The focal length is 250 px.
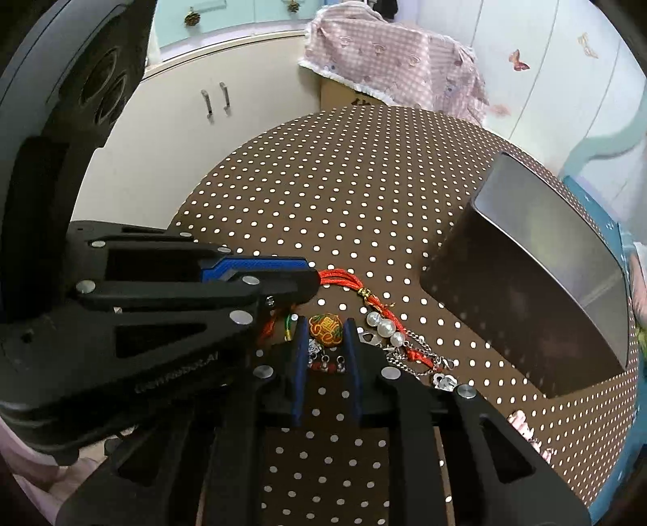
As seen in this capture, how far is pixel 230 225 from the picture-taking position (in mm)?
167

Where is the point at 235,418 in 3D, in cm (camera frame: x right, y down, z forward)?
(-2.2, 3.9, 5.2)

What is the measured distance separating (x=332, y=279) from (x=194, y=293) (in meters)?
0.086

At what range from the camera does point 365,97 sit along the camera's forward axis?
2.657ft

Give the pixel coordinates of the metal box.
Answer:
(542,279)

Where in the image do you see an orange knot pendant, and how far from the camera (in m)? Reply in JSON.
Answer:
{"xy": [326, 329], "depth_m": 0.120}

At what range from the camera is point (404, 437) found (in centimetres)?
4.9

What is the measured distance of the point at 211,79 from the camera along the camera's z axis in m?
0.559

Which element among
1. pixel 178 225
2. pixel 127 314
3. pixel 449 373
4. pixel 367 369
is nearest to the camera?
pixel 127 314

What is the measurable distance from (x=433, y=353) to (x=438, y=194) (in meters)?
0.136

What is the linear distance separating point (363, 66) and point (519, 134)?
3.257 ft

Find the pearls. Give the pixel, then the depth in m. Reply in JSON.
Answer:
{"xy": [382, 326], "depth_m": 0.126}

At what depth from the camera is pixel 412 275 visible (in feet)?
0.491

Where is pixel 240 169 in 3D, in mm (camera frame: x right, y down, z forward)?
(-73, -83, 204)

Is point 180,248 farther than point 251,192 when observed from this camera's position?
No

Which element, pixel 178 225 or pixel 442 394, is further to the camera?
pixel 178 225

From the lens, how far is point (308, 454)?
0.094 metres

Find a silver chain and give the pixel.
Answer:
(408, 368)

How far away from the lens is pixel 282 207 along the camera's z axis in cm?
17.8

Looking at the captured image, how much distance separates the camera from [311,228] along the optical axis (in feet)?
0.551

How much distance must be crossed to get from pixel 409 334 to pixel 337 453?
0.074 meters
